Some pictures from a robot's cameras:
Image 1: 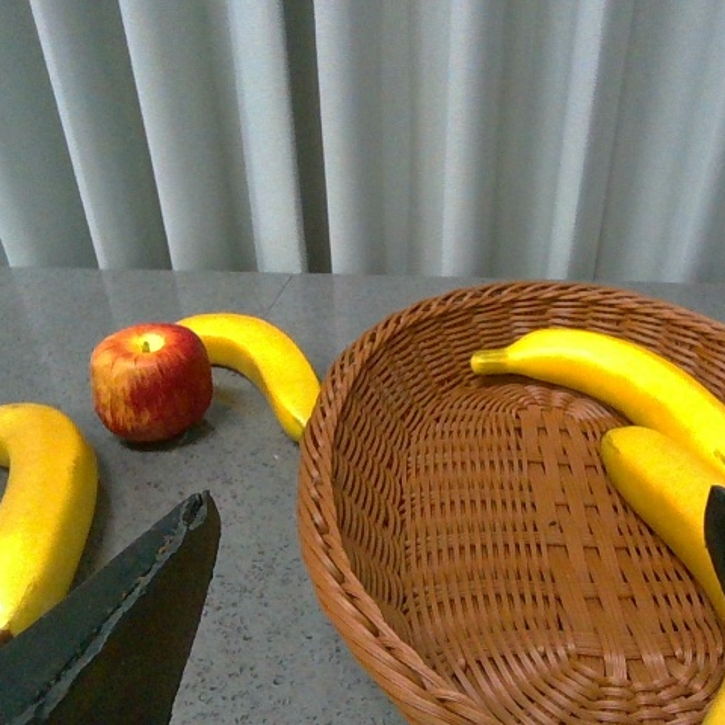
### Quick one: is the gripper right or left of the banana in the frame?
right

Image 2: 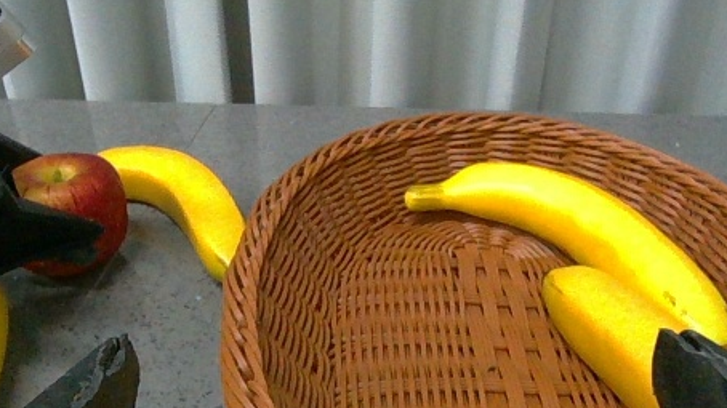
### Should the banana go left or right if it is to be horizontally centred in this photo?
right

